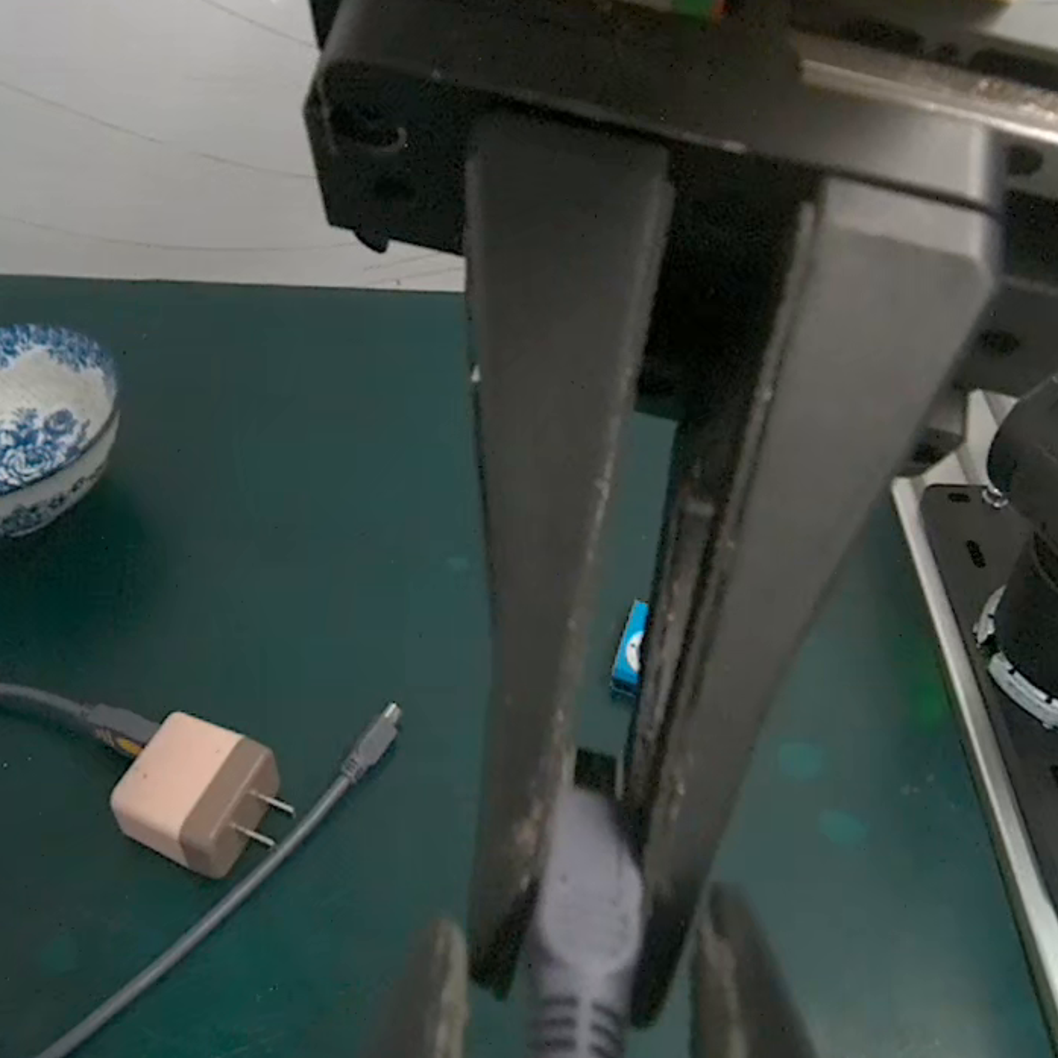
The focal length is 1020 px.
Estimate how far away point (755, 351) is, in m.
0.10
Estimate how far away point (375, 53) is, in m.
0.10
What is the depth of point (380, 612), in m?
0.46
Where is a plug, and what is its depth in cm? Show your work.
Position in the image: (192, 800)
Endpoints: (134, 761), (257, 822)
Span in pixels = √((257 − 134)² + (822 − 761)²) = 137 px
Real span ≈ 5.0 cm
Depth = focal length × real span / span in pixels = 1020 × 5.0 / 137 = 37.2 cm
